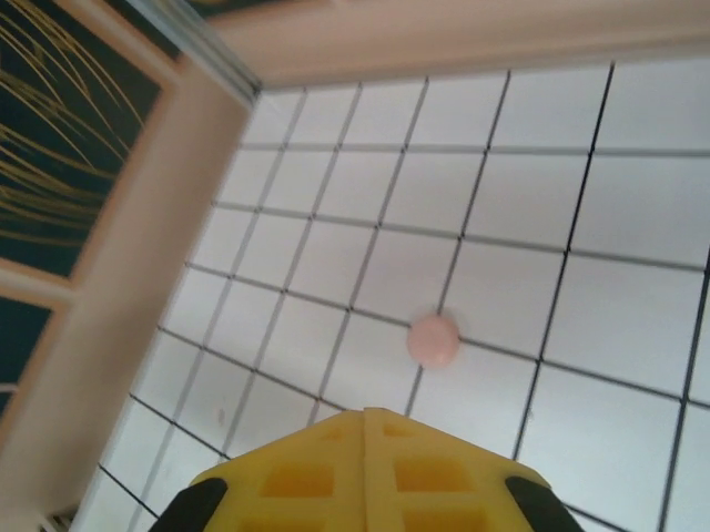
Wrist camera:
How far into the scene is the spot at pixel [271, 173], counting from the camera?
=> 62.4 centimetres
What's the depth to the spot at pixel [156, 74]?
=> 63.5 centimetres
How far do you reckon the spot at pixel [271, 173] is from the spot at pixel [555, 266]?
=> 40.3 centimetres
